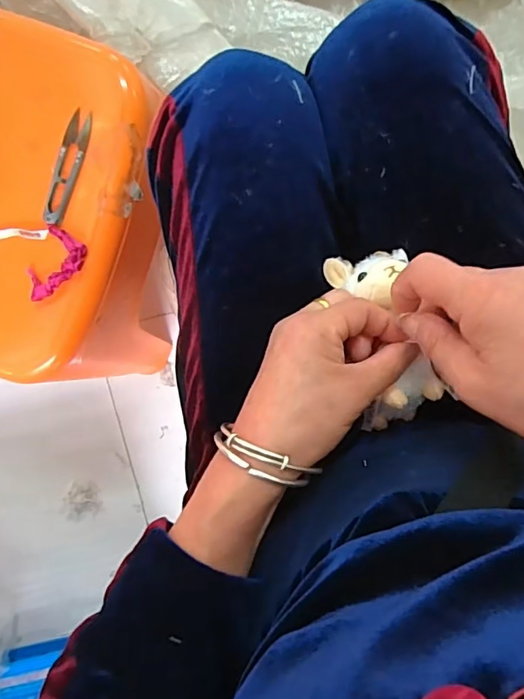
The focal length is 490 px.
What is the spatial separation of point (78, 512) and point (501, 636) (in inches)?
29.36

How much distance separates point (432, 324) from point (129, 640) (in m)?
0.25

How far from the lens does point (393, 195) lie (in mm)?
321

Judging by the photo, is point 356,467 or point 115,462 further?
point 115,462

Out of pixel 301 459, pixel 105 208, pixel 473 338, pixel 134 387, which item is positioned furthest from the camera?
pixel 134 387

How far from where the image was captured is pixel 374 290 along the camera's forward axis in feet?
1.02

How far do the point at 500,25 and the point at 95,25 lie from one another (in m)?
0.58

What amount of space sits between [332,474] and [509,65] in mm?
708

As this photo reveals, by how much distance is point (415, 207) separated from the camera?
0.32m

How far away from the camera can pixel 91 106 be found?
43.8 centimetres

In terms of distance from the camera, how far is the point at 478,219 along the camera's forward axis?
1.017ft

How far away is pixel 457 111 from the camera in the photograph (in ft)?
0.98

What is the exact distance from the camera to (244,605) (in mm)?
300

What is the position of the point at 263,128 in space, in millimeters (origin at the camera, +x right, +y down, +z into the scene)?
(1, -138, 305)

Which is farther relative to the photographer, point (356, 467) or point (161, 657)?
point (356, 467)

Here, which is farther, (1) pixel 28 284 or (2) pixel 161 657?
(1) pixel 28 284

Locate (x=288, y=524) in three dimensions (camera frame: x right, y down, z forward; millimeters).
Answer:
(18, 117, 326)

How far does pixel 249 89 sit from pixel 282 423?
0.671 ft

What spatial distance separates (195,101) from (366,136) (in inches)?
4.34

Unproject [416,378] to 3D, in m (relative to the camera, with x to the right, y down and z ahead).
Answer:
(0.103, 0.019, 0.327)

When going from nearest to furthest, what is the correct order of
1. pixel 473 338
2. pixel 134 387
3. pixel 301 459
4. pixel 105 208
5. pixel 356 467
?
pixel 473 338
pixel 301 459
pixel 356 467
pixel 105 208
pixel 134 387

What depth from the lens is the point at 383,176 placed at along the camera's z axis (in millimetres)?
318

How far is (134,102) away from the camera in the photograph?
0.44 metres
